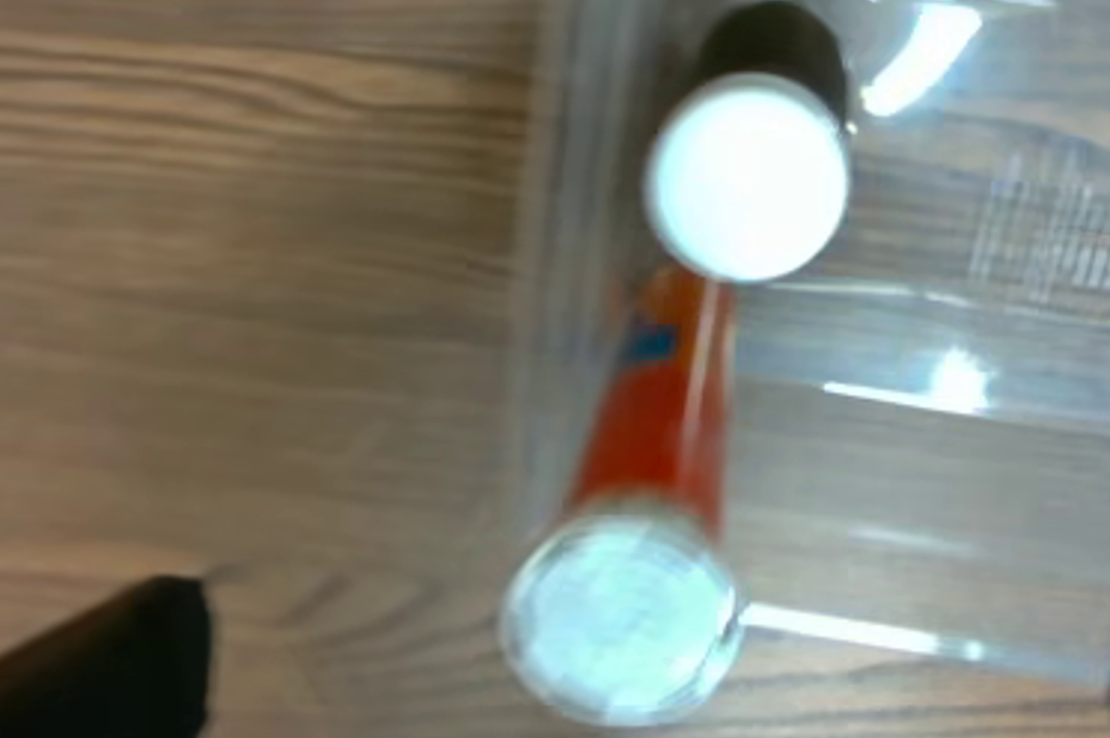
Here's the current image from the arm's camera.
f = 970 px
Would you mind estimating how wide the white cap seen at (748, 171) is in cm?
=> 3.0 centimetres.
